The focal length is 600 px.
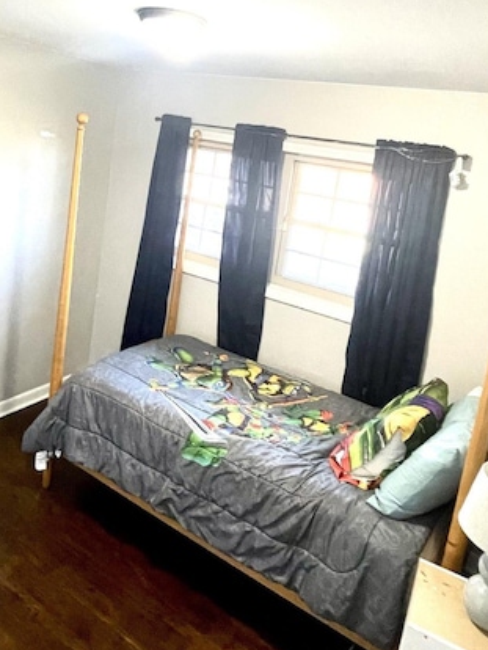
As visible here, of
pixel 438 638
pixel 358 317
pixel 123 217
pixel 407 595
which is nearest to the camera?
pixel 438 638

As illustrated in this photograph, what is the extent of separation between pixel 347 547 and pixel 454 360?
3.95ft

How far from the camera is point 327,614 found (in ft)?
7.86

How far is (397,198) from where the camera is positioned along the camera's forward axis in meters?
3.06

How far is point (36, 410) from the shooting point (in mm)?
3964

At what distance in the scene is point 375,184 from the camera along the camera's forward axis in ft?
10.2

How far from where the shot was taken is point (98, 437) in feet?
9.69

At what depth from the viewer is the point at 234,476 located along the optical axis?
8.53 feet

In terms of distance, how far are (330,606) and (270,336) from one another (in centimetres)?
162

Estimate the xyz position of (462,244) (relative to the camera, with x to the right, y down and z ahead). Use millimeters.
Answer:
(1060, -422, 3010)

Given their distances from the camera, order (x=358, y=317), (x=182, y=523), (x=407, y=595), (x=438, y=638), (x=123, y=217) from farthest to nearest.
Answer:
1. (x=123, y=217)
2. (x=358, y=317)
3. (x=182, y=523)
4. (x=407, y=595)
5. (x=438, y=638)

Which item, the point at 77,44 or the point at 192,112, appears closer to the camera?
the point at 77,44

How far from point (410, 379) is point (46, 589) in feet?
6.44

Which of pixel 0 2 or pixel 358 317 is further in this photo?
pixel 358 317

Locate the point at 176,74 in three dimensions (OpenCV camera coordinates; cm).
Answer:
(-43, -160, 357)

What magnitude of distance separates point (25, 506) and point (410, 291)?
2.21 meters

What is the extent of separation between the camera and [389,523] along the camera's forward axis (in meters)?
2.37

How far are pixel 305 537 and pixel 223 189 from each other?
2.17 meters

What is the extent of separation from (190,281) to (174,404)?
1180mm

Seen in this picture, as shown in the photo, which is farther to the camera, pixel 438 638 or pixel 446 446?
pixel 446 446

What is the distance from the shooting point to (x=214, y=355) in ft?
11.9

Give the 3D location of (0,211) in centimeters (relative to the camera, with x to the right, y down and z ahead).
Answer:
(-140, -66, 327)

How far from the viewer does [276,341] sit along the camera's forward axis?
3.68 meters
